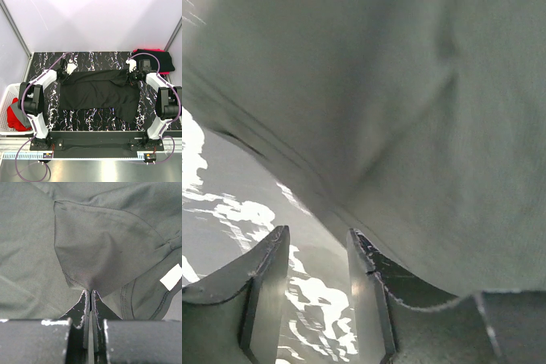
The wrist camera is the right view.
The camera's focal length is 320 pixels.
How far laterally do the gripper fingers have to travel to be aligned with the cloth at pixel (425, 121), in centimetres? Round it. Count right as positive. 5
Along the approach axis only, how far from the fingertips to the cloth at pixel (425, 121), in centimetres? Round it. 5
